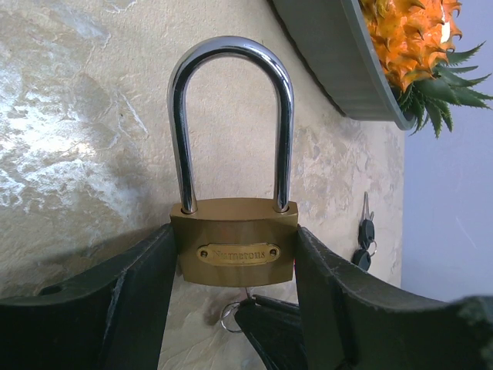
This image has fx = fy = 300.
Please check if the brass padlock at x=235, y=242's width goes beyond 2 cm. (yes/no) Yes.
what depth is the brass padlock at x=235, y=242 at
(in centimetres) Measured from the camera, the brass padlock at x=235, y=242 is 13.5 cm away.
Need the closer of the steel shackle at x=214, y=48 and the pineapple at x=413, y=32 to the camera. Of the steel shackle at x=214, y=48 and the pineapple at x=413, y=32, the shallower in depth is the steel shackle.
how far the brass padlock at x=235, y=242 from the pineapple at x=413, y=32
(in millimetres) The estimated distance from the pineapple at x=413, y=32 to the brass padlock at x=235, y=242 is 198 mm.
